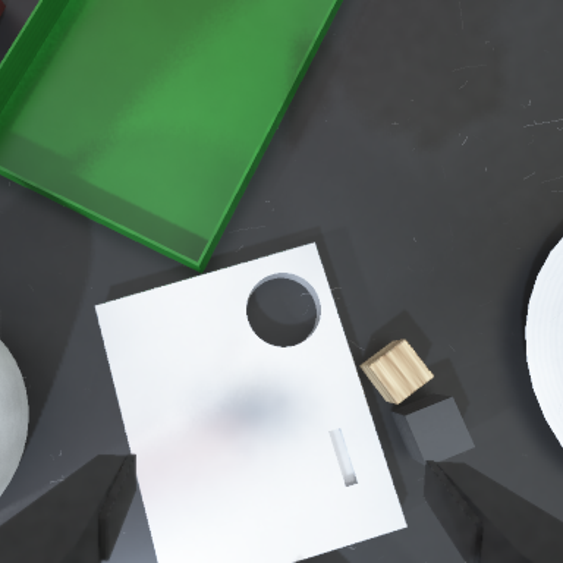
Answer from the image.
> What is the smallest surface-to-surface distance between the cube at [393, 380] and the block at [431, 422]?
0.007 meters
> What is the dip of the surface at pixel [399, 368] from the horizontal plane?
0°
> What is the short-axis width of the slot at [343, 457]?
0.007 meters
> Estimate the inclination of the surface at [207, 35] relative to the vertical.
90°
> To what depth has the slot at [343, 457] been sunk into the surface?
0.007 meters
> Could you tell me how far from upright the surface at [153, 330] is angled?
90°
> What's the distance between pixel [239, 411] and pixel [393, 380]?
0.092 meters
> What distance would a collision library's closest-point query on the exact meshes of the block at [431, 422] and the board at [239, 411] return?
0.016 meters
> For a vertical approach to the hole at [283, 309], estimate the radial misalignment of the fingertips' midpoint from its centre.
0.061 meters
